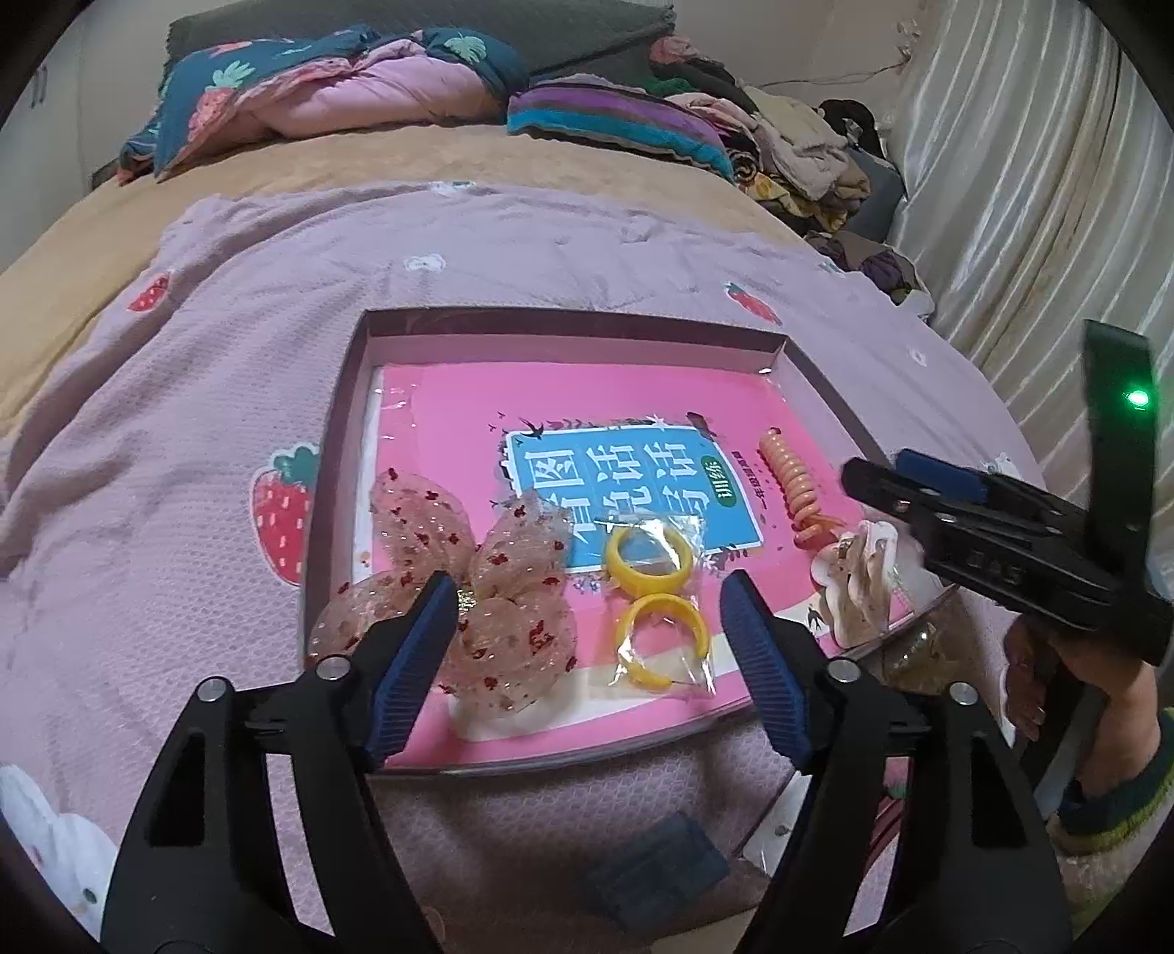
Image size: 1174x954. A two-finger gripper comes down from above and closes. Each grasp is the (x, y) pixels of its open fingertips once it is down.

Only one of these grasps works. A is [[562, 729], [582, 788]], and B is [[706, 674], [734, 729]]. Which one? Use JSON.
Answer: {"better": "A", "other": "off_balance"}

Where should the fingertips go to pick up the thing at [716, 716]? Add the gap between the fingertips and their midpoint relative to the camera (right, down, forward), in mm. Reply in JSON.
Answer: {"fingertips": [[561, 722], [577, 794]], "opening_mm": 27, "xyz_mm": [-6, 98, 130]}

